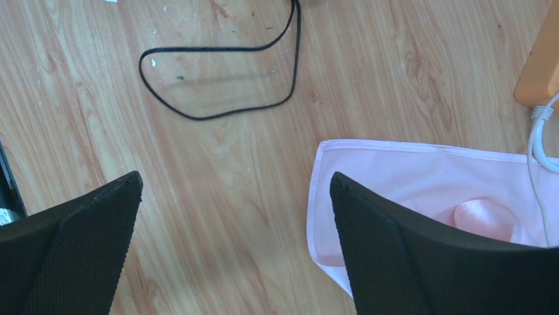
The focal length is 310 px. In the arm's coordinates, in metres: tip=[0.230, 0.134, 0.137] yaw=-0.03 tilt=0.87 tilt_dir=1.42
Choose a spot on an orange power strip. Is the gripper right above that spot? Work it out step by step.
Orange power strip: pixel (536, 89)
Going straight down, the gripper lands at: (221, 159)
Error right in the image ~ 0.277 m
Error up in the image ~ 0.062 m
Image right, in the arm's axes = (cos(yaw), sin(yaw)) = (cos(-0.03), sin(-0.03)) = (1.000, -0.030)
Image up, in the arm's axes = (-sin(yaw), cos(yaw)) = (0.030, 1.000)
Move = error right * image right + error up * image up = 0.277 * (1.000, -0.030) + 0.062 * (0.030, 1.000) = (0.279, 0.054) m
Goal = tip + move = (0.230, 0.134) + (0.279, 0.054) = (0.509, 0.188) m
Distance to move = sqrt(0.279**2 + 0.054**2) = 0.284 m
Lined up (within 0.02 m)? 0.284 >= 0.02, so no
